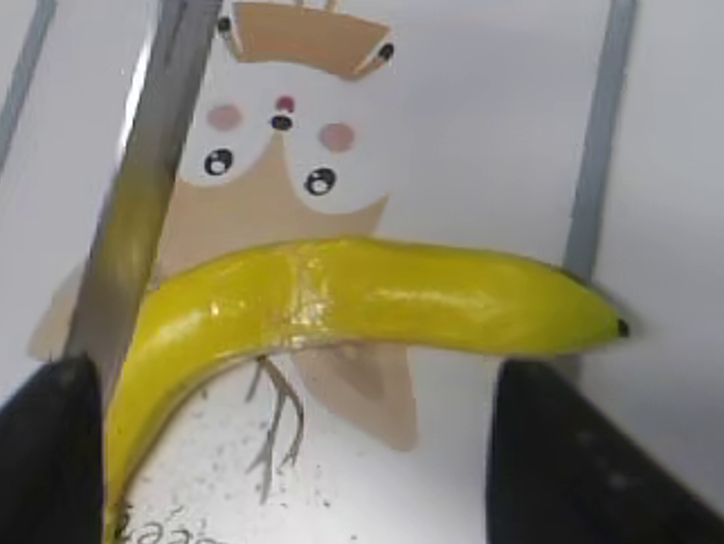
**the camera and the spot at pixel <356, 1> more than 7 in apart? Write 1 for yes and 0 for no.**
1

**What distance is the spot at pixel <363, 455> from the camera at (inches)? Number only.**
14.6

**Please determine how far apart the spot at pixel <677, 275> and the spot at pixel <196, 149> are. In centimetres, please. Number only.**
16.9

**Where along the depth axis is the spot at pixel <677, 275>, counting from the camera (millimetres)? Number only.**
369

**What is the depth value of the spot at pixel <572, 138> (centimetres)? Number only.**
37.6

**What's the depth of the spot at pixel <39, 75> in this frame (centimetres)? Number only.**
40.9

